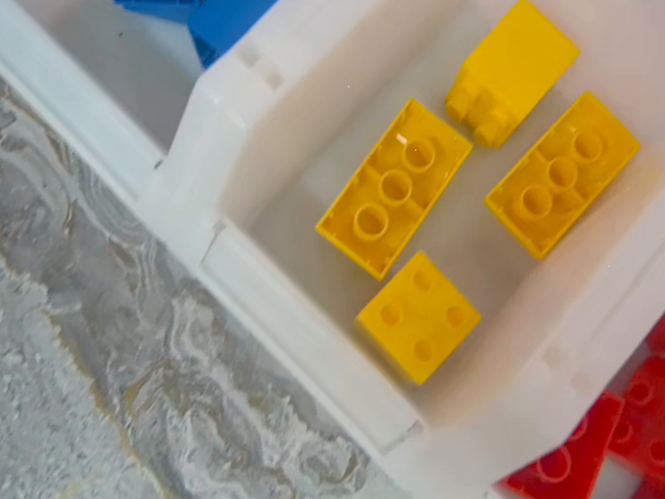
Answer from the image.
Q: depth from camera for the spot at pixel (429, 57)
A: 25.3 cm
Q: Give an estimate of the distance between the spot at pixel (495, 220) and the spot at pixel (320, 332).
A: 10.0 cm
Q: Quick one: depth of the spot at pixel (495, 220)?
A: 24.0 cm
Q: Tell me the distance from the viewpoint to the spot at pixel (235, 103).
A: 16.3 cm
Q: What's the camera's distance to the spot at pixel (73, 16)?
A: 25.2 cm
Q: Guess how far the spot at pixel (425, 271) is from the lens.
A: 19.3 cm
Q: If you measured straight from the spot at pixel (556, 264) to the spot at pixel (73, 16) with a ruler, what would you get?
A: 22.5 cm
